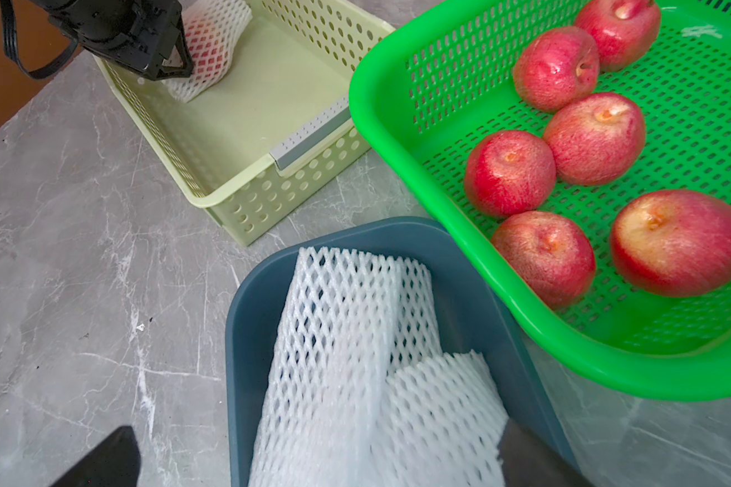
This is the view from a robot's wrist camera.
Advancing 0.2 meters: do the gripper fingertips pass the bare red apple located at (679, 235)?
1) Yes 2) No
1)
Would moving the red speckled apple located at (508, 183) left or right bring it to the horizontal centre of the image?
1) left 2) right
1)
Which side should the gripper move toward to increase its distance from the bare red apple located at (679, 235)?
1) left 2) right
1)
